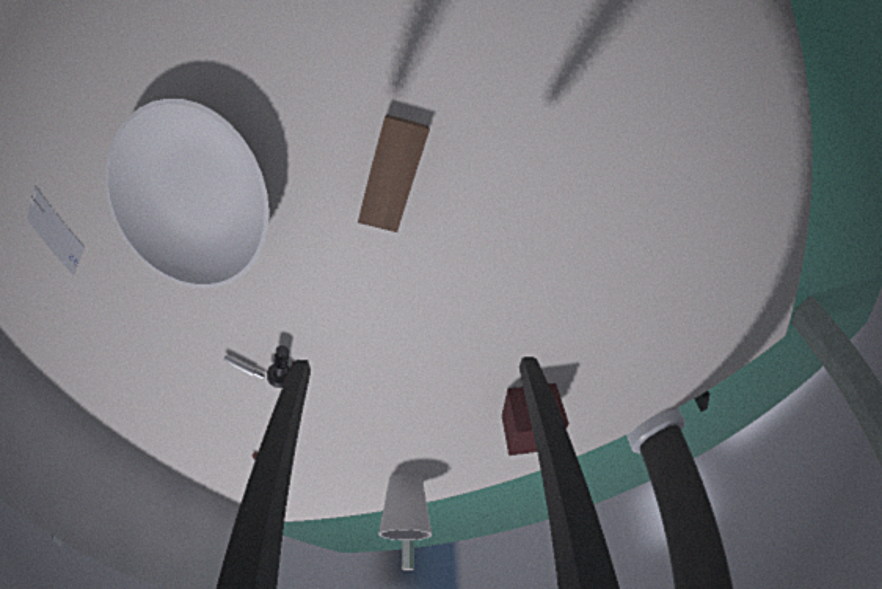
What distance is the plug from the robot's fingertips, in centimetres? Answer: Approx. 23.1 centimeters
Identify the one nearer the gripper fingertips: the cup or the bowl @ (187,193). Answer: The bowl
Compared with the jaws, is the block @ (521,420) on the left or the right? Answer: Right
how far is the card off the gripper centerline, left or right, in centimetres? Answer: 33.8 centimeters to the left
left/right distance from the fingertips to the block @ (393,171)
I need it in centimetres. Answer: 1.1 centimeters to the left
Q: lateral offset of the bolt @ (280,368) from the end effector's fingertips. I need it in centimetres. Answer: 11.1 centimeters to the left
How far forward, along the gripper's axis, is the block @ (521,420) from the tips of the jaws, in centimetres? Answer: Approx. 7.1 centimeters
